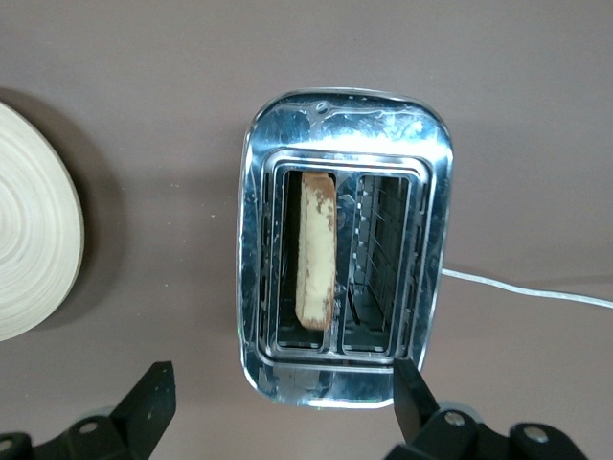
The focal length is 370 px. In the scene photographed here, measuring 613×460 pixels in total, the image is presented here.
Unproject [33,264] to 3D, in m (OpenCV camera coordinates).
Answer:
(-0.328, 0.039, 0.437)

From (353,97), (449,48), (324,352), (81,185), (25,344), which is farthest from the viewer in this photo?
(25,344)

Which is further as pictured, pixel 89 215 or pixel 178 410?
pixel 178 410

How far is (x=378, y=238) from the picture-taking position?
362mm

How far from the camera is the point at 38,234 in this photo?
43.0 centimetres

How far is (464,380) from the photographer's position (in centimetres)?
49.5

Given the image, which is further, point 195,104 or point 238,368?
point 238,368

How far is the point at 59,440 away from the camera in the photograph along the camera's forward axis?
10.2cm

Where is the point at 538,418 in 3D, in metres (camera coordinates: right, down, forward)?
(0.318, 0.258, 0.508)

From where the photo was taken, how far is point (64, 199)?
407mm

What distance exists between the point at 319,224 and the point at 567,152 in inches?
14.58

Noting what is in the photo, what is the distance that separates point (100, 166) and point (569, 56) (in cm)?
54.8

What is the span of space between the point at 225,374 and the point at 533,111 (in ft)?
1.63

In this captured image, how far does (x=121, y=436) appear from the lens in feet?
0.35

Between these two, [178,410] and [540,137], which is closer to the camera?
[540,137]

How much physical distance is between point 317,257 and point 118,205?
0.33m

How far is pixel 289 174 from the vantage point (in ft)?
0.92

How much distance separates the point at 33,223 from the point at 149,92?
20.6cm

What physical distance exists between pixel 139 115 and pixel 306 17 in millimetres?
217

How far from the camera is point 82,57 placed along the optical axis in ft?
1.34

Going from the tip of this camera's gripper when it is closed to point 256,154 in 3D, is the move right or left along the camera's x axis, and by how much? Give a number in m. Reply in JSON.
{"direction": "left", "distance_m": 0.025}

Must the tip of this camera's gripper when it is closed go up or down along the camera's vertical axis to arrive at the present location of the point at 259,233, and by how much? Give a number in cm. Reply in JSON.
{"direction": "up", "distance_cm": 5.8}

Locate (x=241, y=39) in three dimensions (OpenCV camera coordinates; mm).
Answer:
(-73, -210, 403)

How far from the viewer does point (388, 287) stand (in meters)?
0.31

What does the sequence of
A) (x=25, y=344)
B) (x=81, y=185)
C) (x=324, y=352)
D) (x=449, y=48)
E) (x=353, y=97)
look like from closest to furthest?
(x=353, y=97) < (x=324, y=352) < (x=449, y=48) < (x=81, y=185) < (x=25, y=344)

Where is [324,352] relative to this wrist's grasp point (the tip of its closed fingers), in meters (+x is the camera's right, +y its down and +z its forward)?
(0.023, 0.036, 0.130)

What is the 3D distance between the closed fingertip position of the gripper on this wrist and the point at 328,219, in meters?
0.09
